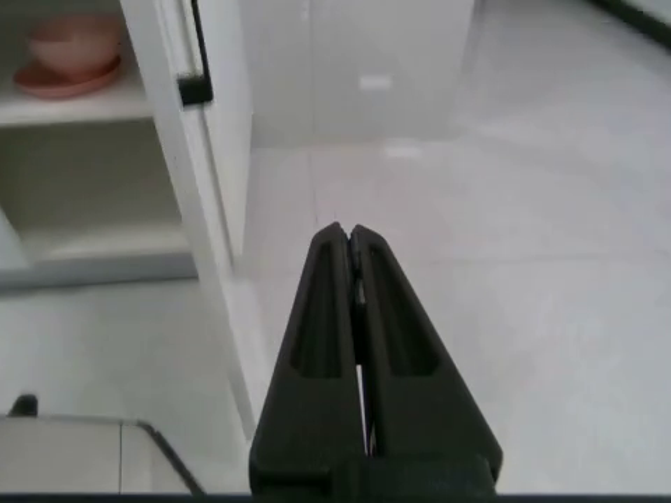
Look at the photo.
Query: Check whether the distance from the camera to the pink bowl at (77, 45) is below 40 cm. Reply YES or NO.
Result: NO
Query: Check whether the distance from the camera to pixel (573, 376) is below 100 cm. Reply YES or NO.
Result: YES
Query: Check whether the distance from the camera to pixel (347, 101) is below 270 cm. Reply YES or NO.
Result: YES
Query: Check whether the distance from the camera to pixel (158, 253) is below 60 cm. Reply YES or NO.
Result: NO
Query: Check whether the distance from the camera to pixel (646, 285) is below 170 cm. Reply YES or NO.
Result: YES
